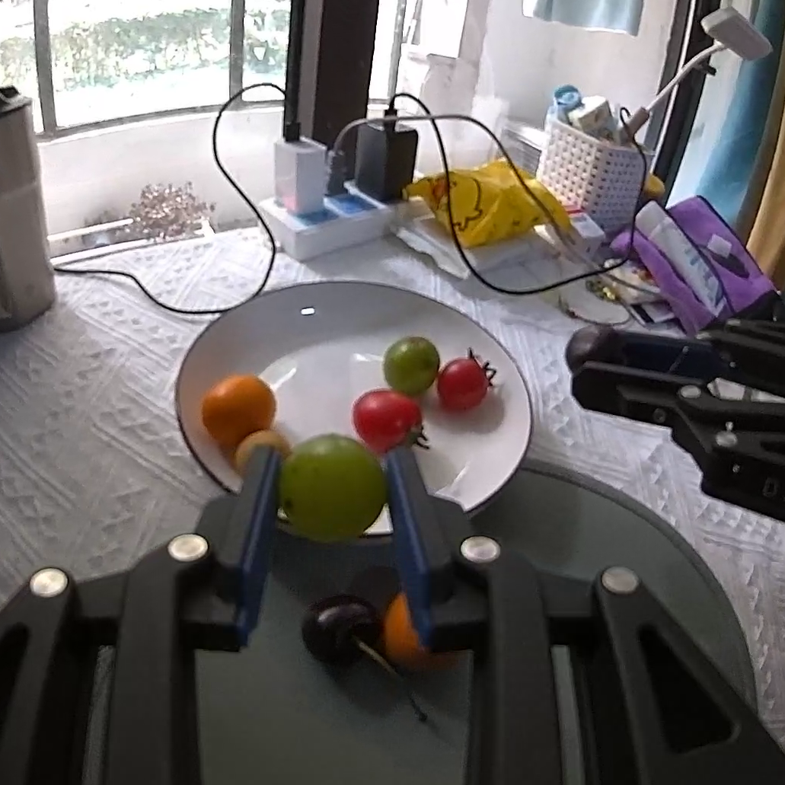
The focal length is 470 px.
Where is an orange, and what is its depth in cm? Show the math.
Location: (241, 405)
Opposite edges: (206, 427), (270, 389)
Size in pixels = √((270 - 206)² + (427 - 389)²) = 74 px
True size ≈ 3.4 cm
Distance = focal length × true size / size in pixels = 470 × 3.4 / 74 = 21.6 cm
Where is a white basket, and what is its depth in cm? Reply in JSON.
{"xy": [597, 178], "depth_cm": 37.7}
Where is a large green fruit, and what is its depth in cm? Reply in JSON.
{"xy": [334, 487], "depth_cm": 10.9}
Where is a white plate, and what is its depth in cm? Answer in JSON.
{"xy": [317, 343], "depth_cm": 28.0}
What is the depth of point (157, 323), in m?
0.29
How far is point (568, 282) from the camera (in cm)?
36.2
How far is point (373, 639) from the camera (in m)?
0.14
